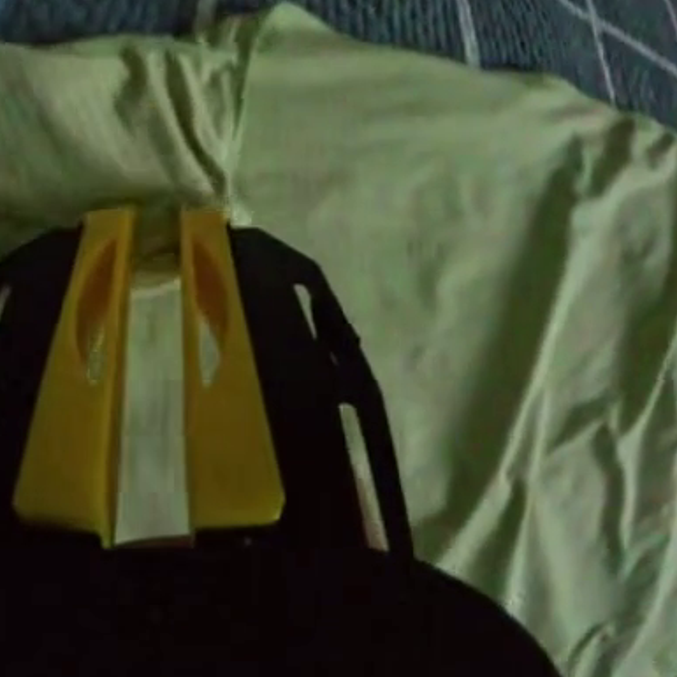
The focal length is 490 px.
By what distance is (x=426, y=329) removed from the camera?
31.8 cm

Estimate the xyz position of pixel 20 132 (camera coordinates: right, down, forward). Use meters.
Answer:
(-0.156, -0.100, 0.195)

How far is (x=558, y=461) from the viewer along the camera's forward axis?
14.54 inches

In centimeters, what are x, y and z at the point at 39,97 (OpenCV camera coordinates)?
(-14.6, -11.9, 19.5)

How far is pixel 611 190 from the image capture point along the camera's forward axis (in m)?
0.406

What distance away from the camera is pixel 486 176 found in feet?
1.133

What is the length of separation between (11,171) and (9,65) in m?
0.059

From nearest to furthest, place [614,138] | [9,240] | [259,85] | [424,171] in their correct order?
[9,240] → [259,85] → [424,171] → [614,138]

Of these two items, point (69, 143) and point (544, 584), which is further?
point (544, 584)

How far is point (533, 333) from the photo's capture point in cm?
35.4

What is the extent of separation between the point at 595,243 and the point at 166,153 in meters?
0.347

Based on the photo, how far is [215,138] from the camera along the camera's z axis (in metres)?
0.241

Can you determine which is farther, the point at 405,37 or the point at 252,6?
the point at 405,37

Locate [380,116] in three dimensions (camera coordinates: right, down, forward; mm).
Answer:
(33, -138, 299)

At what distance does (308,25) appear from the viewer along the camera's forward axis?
10.89 inches

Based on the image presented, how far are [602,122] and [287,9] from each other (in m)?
0.322

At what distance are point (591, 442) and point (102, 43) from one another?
17.67 inches

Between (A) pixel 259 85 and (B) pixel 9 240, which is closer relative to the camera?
(B) pixel 9 240

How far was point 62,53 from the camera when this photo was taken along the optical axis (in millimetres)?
203

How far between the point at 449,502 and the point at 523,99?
0.957 feet

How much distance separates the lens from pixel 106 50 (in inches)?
8.55

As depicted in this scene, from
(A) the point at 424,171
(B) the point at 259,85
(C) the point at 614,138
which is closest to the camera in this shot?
(B) the point at 259,85

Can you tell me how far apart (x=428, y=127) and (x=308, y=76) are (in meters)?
0.091
